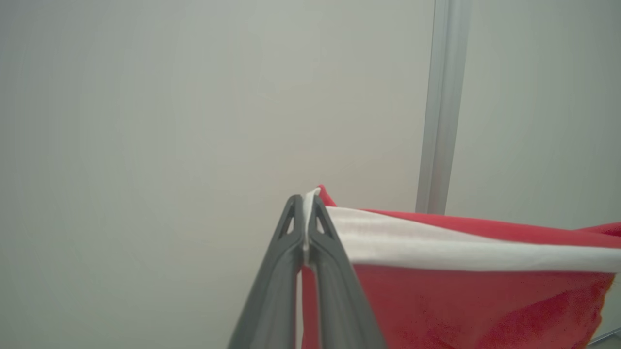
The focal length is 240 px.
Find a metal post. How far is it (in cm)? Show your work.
Location: (444, 96)
Edges: (426, 104), (459, 107)
Size in the image = sqrt((459 - 426)**2 + (107 - 104)**2) = 33 px
Actual size ~ 4.8 cm
Distance = focal length * actual size / size in the image = 240 * 4.8 / 33 = 34.9 cm
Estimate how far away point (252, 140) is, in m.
0.312
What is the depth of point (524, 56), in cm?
38.1
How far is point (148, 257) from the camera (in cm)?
31.4
